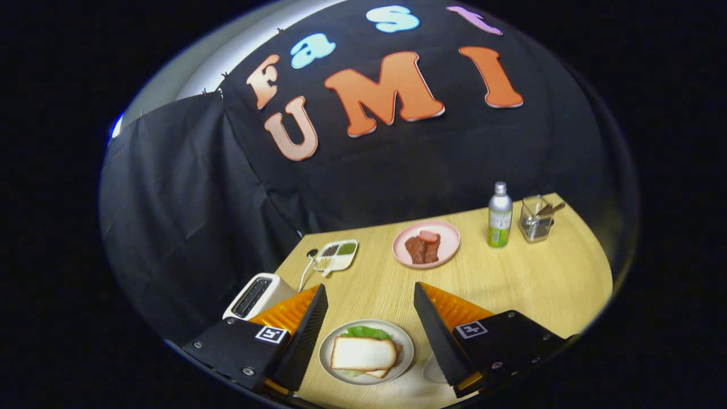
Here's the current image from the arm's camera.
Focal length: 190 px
Depth to the leafy greens located at (368, 332), please. No need to be exact.
=> Roughly 28 centimeters.
Which has the larger distance to the camera, the small divided dish located at (336, 255) or the pink plate located at (448, 250)?
=> The small divided dish.
Tell me how far into the scene the point at (385, 296) sits, measured from the camera. No need to be exact.
=> Roughly 40 centimeters.
